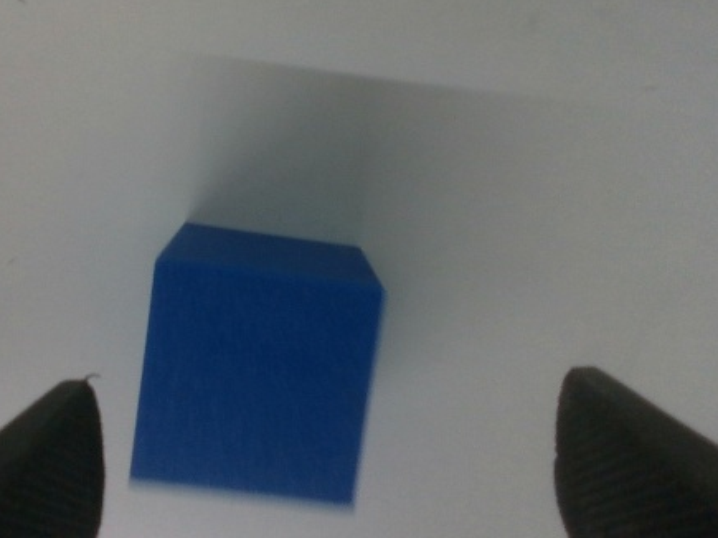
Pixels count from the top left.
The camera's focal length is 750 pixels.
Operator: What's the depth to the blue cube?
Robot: 17 cm
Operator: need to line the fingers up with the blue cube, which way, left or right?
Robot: left
